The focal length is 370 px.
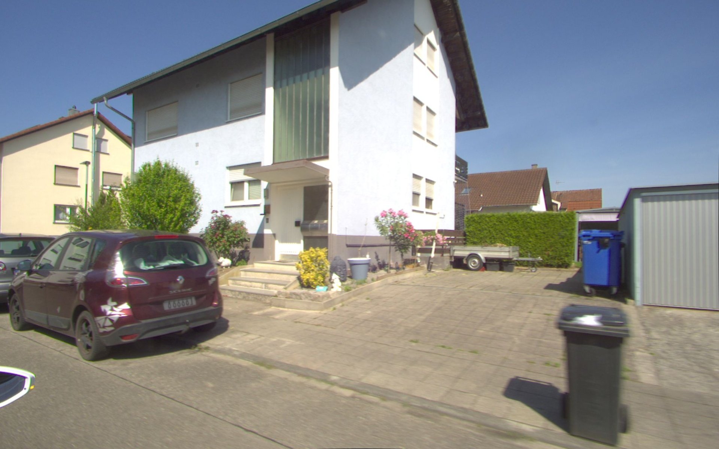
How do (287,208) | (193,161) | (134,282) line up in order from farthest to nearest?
(193,161) → (287,208) → (134,282)

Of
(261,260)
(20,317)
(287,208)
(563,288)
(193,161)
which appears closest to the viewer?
(20,317)

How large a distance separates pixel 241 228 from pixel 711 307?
10.4m

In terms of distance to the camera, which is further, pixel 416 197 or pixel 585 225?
pixel 585 225

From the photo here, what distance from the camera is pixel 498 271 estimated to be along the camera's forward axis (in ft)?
40.4

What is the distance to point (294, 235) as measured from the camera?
10.8 metres

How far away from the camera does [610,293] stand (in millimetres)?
7937

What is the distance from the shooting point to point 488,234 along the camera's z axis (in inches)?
545

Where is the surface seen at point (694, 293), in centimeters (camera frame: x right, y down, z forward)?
(561, 101, 616)

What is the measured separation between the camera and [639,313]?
6172 millimetres

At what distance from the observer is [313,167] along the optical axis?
9.16 metres

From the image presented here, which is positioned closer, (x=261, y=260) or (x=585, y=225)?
(x=261, y=260)

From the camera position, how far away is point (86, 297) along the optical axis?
456 centimetres

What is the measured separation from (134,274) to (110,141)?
31.6 m

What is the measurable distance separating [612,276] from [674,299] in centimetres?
100

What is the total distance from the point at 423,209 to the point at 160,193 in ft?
30.0

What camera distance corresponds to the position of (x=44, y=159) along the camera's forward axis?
26.3m

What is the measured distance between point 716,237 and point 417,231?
22.6 ft

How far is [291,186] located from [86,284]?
21.8ft

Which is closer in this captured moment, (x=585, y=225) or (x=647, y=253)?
(x=647, y=253)

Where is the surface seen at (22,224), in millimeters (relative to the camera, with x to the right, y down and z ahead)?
(-23213, -455, 25267)

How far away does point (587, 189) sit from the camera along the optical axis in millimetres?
49586

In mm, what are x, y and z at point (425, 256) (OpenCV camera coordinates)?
(2362, 868, 13253)
